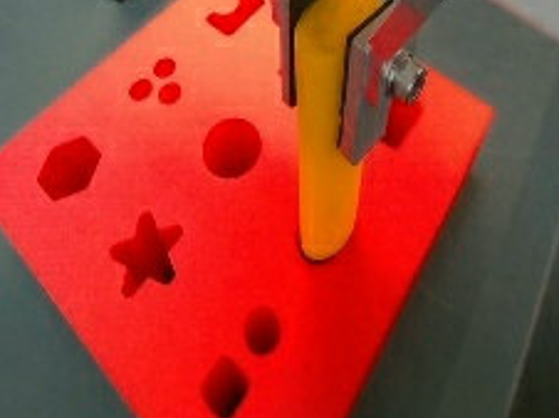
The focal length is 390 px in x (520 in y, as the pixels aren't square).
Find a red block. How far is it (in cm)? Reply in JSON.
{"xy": [171, 255], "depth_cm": 20.1}
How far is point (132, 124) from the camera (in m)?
0.24
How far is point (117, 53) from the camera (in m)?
0.27
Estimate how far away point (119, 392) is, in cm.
17.2
